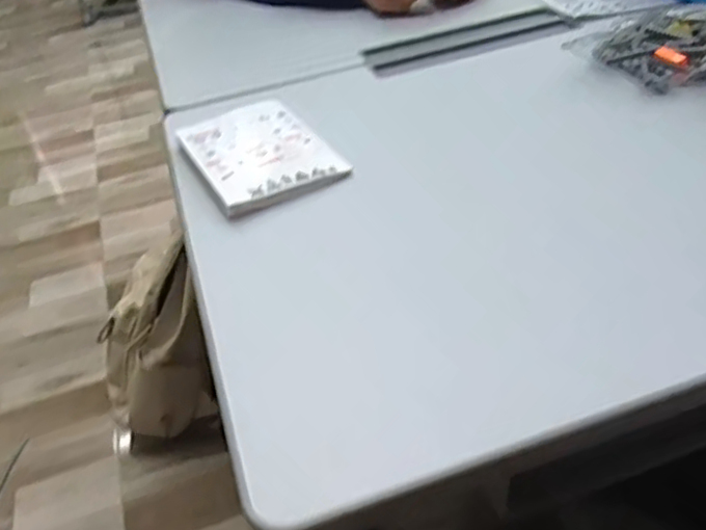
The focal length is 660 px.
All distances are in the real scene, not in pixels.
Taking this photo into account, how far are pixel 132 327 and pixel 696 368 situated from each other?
0.793 metres

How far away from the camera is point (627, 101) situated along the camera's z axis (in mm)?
631

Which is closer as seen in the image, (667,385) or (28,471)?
(667,385)

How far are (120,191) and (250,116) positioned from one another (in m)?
1.180

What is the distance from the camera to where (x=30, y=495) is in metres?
1.085

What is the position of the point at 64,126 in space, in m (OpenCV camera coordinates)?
(-0.905, -0.436, 2.089)

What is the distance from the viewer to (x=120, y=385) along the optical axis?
1.079 metres

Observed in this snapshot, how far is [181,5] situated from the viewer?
94.4cm

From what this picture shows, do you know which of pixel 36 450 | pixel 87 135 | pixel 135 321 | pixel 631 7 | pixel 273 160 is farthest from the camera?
pixel 87 135

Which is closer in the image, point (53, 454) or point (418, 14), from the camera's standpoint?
point (418, 14)

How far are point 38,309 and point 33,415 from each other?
0.294 m

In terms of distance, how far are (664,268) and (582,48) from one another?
29.3 cm

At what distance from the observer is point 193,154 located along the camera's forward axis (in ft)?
1.889

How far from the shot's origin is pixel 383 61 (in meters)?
0.723

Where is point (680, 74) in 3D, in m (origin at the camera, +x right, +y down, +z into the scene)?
(0.292, -0.170, 0.592)

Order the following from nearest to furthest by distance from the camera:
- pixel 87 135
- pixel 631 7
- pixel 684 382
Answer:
pixel 631 7 → pixel 684 382 → pixel 87 135

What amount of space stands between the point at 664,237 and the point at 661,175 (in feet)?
0.289

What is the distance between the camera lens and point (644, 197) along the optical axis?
71.5 cm

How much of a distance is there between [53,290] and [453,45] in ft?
3.495

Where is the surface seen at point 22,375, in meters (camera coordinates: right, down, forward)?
(-0.641, 0.214, 1.288)

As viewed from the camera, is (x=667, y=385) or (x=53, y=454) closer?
(x=667, y=385)

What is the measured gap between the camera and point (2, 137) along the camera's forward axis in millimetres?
2064

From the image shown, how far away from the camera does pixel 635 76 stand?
61.4 cm
